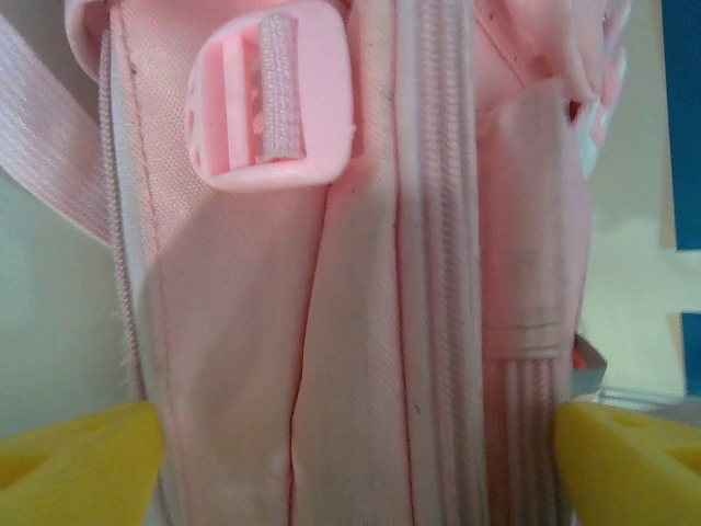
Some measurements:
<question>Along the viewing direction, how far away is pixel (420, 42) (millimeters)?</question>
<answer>75 mm</answer>
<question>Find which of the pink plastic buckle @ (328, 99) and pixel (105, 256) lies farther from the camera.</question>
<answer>pixel (105, 256)</answer>
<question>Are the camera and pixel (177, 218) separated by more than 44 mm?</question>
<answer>yes</answer>
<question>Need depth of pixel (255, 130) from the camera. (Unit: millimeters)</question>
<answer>76 mm</answer>
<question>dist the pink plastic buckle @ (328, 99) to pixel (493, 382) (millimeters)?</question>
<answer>64 mm</answer>
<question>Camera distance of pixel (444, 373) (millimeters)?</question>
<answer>81 mm</answer>
